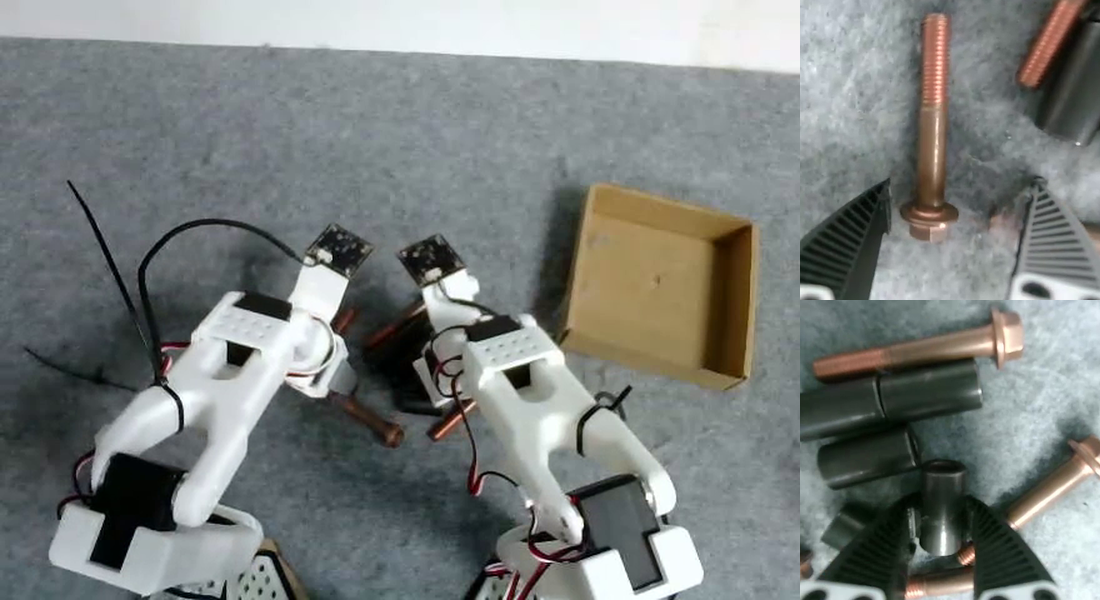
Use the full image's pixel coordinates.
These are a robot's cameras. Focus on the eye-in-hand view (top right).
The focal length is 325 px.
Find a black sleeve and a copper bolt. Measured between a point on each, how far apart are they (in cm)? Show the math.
Black sleeve: pixel (1078, 92), depth ≈ 9.3 cm
Copper bolt: pixel (933, 114), depth ≈ 10.4 cm
Gap across the image ≈ 4.1 cm
Depth gap = 10.4 - 9.3 = 1.1 cm
Straight-line distance = sqrt(gap across the image^2 + depth gap^2) = sqrt(4.1^2 + 1.1^2) = 4.2 cm
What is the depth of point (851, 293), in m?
0.084
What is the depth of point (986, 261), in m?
0.126
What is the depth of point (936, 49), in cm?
9.9
